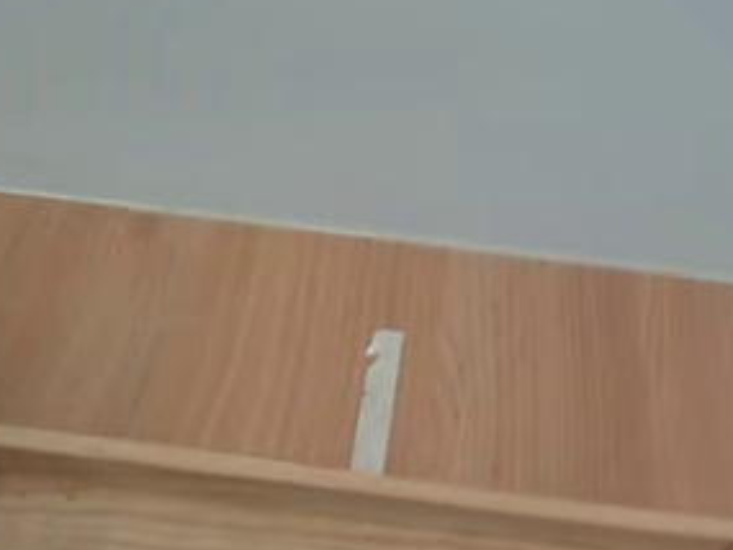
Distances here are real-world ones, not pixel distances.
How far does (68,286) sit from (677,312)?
0.25 m

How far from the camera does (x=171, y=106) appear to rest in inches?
16.65

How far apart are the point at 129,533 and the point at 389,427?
0.10 m

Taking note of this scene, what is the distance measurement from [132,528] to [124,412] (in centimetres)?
5.9

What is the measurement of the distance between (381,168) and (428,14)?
7.1 cm

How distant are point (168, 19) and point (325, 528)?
20.2 cm

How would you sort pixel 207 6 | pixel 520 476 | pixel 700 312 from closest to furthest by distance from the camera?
1. pixel 520 476
2. pixel 207 6
3. pixel 700 312

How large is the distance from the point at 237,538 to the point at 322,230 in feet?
0.56

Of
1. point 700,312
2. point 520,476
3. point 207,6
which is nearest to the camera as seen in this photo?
point 520,476

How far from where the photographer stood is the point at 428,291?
1.391 feet

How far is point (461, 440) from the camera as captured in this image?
1.187ft

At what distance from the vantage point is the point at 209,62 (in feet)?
1.33

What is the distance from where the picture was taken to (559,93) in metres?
0.39

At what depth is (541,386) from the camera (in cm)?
38.4

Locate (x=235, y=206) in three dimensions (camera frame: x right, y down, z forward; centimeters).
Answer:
(-5.6, -2.8, 45.1)

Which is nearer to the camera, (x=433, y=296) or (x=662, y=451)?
(x=662, y=451)

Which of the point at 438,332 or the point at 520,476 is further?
the point at 438,332

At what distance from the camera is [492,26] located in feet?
1.24

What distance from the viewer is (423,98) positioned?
15.87 inches

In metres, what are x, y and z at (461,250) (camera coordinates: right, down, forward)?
(0.043, -0.010, 0.445)

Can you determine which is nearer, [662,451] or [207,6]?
[662,451]

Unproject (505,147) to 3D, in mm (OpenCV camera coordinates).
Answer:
(57, -51, 411)

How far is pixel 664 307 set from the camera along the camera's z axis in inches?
16.59
